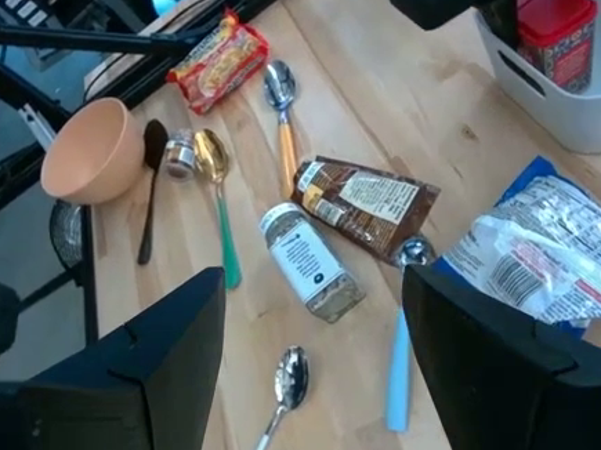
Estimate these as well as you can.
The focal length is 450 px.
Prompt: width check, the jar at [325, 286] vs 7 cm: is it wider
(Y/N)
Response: N

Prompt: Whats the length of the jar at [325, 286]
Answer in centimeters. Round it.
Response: 11

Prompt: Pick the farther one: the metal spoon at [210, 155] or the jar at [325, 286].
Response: metal spoon

